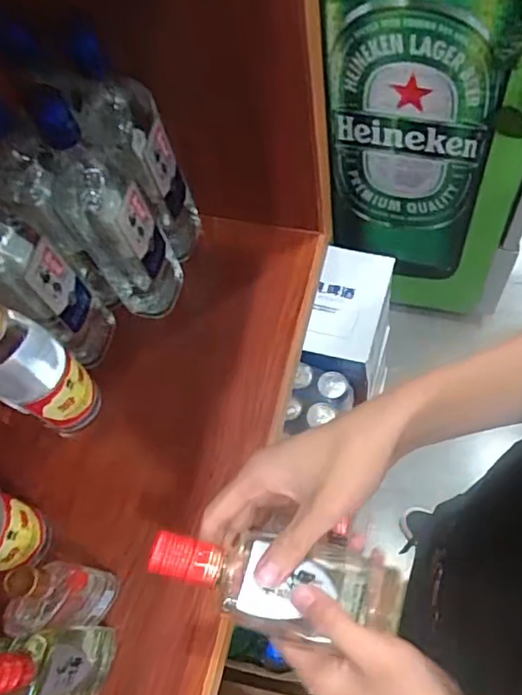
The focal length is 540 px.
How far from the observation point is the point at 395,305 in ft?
5.69

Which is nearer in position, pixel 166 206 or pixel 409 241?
pixel 166 206

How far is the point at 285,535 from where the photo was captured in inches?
12.03

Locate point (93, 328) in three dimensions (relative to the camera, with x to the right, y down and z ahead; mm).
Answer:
(-180, -12, 661)

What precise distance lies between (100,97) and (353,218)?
1.04 m

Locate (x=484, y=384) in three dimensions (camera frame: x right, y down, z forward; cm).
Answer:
(15.4, 2.5, 35.4)

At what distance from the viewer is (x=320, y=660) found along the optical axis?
0.30 metres

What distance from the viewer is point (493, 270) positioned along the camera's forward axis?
4.960 ft

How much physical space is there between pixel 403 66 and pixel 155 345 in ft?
2.63

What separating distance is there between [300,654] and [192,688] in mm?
227

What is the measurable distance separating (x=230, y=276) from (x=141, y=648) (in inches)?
16.46

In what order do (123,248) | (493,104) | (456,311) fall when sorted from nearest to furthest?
1. (123,248)
2. (493,104)
3. (456,311)

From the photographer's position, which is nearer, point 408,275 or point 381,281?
point 381,281

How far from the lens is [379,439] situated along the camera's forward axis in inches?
12.79

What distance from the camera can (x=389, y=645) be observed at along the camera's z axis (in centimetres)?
28.1

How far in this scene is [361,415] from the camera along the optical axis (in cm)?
33.6

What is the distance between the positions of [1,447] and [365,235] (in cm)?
118.1

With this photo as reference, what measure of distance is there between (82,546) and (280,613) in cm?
30.1

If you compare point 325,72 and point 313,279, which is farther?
point 325,72

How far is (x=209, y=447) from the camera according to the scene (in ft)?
2.00

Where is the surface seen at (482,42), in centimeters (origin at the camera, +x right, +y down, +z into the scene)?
(39.8, -52.0, 102.4)

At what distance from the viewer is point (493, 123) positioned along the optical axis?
114.0 cm

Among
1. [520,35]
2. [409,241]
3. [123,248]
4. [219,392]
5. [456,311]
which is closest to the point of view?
[123,248]
